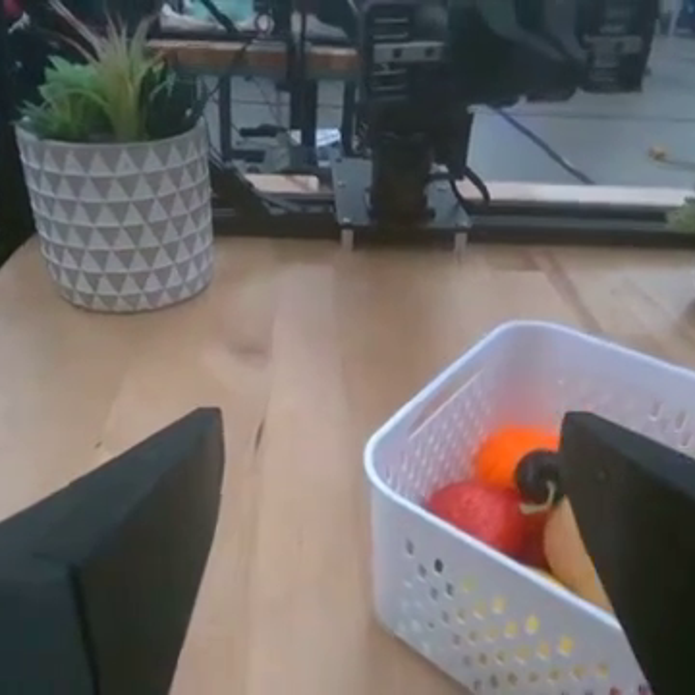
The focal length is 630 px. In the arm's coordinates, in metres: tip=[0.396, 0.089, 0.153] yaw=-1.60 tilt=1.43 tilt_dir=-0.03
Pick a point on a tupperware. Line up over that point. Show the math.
Tupperware: at (468, 568)
Spot straight below the gripper: below the picture
Gap right in the picture ≈ 0.036 m
Gap up in the picture ≈ 0.054 m
Picture right, in the arm's axes = (cos(yaw), sin(yaw)) = (cos(-1.60), sin(-1.60)) = (-0.029, -1.000)
Picture up, in the arm's axes = (-sin(yaw), cos(yaw)) = (1.000, -0.029)
Move = gap right * picture right + gap up * picture up = 0.036 * (-0.029, -1.000) + 0.054 * (1.000, -0.029) = (0.053, -0.038) m
Goal = tip + move = (0.396, 0.089) + (0.053, -0.038) = (0.449, 0.051) m
Distance to move = sqrt(0.053^2 + (-0.038)^2) = 0.065 m
Already lined up (within 0.02 m)? 0.065 >= 0.02, so no
